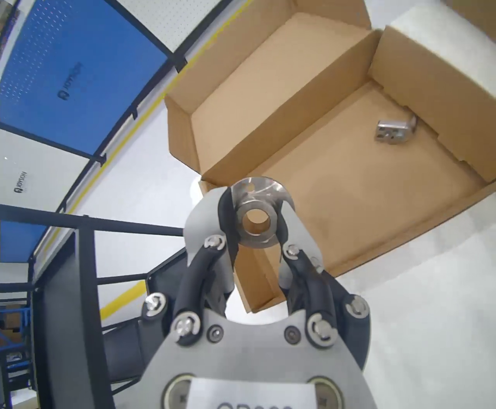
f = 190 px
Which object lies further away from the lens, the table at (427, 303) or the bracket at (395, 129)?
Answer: bracket
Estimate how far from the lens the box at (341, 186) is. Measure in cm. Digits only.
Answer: 25
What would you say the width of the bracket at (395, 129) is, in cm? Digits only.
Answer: 3
